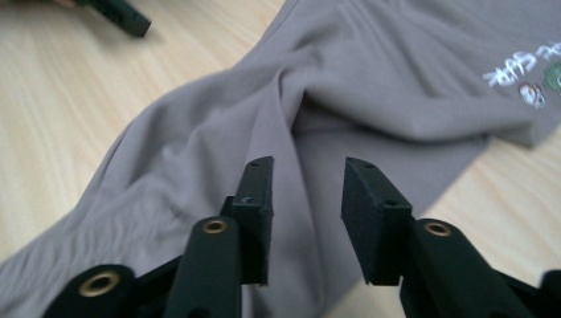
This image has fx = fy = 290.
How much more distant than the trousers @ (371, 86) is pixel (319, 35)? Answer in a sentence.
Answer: The additional distance from the camera to pixel (319, 35), beyond the trousers @ (371, 86), is 1.5 inches.
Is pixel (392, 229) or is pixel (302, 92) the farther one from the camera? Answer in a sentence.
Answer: Comparing pixel (392, 229) with pixel (302, 92), the object at greater depth is pixel (302, 92).
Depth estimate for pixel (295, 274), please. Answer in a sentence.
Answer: The depth of pixel (295, 274) is 5.0 inches.
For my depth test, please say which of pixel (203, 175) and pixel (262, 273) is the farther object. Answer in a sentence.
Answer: Depth comparison of pixel (203, 175) and pixel (262, 273): the farther is pixel (203, 175).
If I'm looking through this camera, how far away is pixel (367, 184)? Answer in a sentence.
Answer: Pixel (367, 184) lies at roughly 3.3 inches from the camera.
